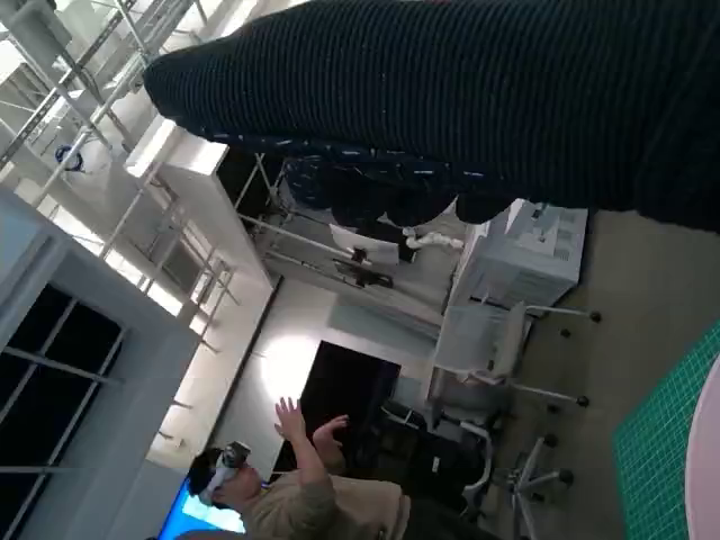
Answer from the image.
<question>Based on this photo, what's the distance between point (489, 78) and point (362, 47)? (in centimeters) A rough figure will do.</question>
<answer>2 cm</answer>
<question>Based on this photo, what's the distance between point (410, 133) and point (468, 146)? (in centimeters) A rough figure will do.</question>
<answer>1 cm</answer>
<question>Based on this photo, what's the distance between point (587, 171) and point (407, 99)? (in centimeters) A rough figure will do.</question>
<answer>3 cm</answer>
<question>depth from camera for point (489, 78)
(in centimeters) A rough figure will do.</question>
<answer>7 cm</answer>
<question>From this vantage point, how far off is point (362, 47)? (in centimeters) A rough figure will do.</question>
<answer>7 cm</answer>
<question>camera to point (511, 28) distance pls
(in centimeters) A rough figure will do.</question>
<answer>7 cm</answer>
